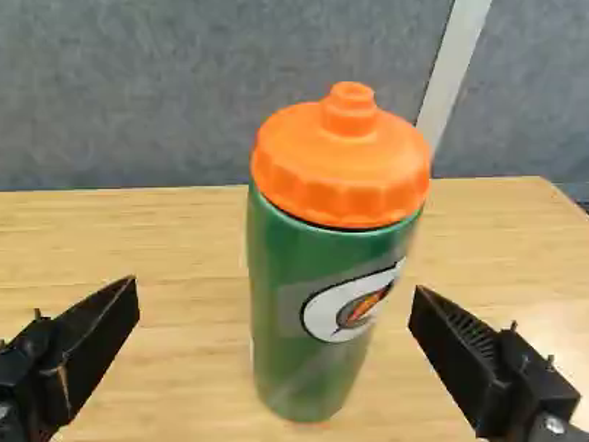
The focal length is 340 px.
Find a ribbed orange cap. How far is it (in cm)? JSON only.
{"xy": [339, 162], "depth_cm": 11.6}
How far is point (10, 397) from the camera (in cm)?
10.0
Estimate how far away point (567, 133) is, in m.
0.478
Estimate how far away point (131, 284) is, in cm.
17.2
